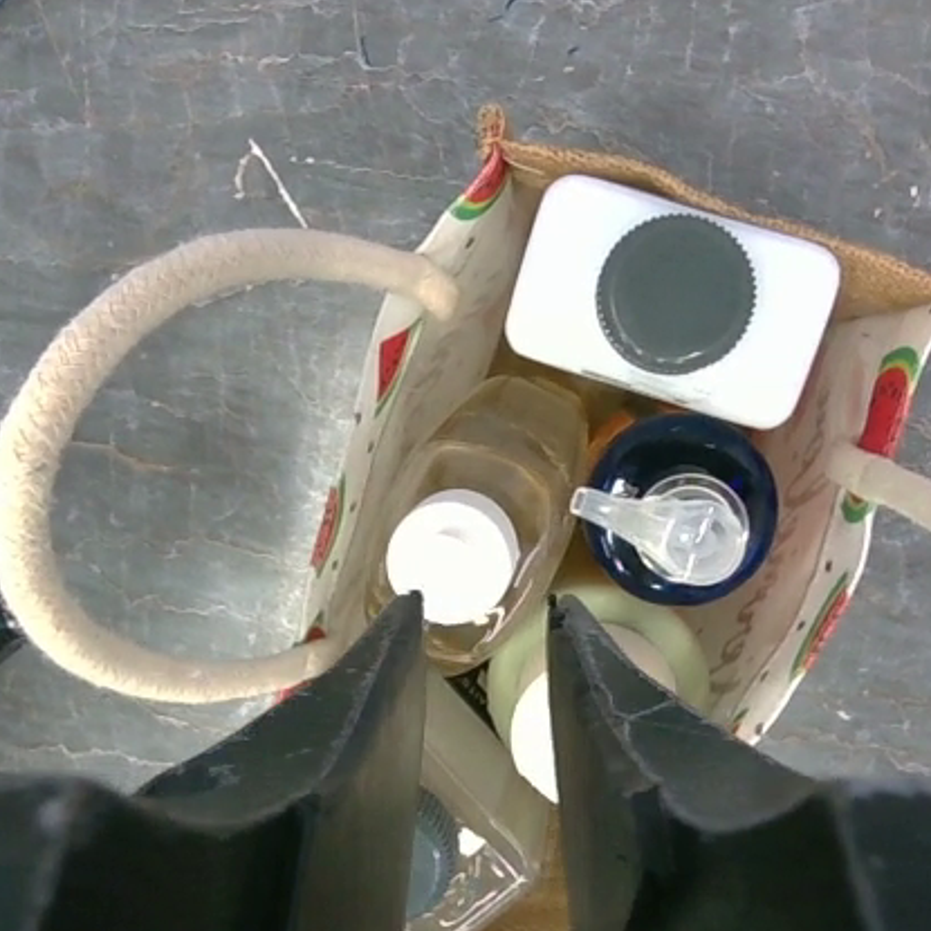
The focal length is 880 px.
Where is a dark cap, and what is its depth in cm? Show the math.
Pixel: (676, 297)
Edges: (597, 295), (754, 295)
Size in pixels = 754 - 597 = 157 px
Real size: about 3.4 cm
Distance from the camera = focal length * real size / size in pixels = 880 * 3.4 / 157 = 19.1 cm
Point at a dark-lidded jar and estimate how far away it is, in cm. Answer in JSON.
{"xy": [431, 864], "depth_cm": 22.4}
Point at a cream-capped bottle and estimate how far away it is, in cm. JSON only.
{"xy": [532, 736], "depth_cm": 23.7}
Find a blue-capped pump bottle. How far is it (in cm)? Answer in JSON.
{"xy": [676, 510], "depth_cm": 20.6}
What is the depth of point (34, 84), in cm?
38.2
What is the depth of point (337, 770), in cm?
7.9
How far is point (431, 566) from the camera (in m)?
0.208
